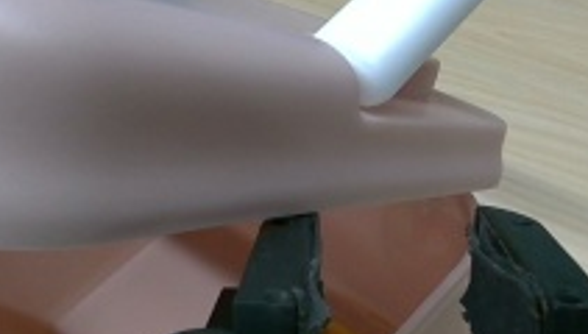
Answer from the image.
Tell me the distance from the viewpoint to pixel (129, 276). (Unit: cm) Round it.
Depth: 35 centimeters.
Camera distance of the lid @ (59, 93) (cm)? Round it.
Approximately 7 centimeters.
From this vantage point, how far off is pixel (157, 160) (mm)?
Around 77 millimeters.
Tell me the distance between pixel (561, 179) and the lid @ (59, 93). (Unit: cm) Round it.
That's roughly 32 centimeters.
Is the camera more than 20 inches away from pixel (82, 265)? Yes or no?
no
